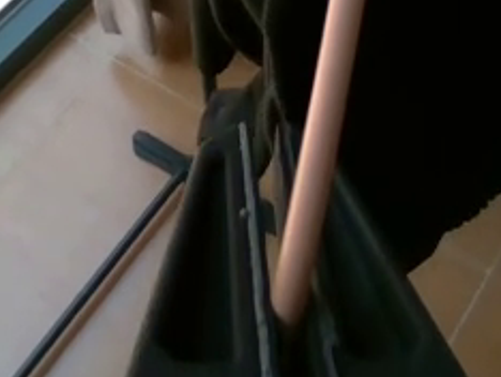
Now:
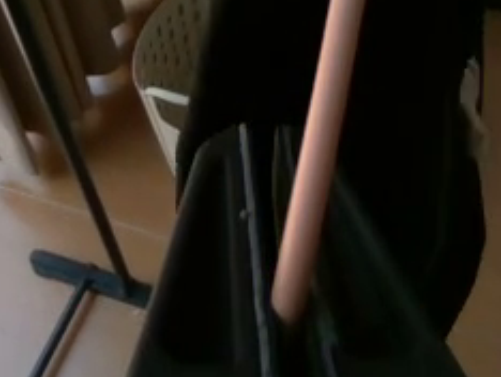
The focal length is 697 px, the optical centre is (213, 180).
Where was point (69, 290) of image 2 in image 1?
[165, 178]
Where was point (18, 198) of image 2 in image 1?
[130, 75]
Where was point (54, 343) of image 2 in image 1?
[141, 225]
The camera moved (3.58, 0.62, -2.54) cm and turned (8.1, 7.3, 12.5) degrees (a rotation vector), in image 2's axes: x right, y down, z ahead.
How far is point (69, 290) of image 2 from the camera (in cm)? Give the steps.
Match in image 1: (165, 178)
Lens distortion: small
With the camera's turn undone = (165, 178) rotated by (-8.1, -7.3, -12.5) degrees = (86, 298)
Parallax in x = 86 - 69 = 17 px
Pixels from centre = 86 - 213 = -127 px
Depth = (focal length * move right - pixels from centre * move ahead) / parallax = (697 * 3.58 - (-127) * (-2.54)) / 17 = (2495.26 - 322.58) / 17 = 2172.68 / 17 = 127.8 cm
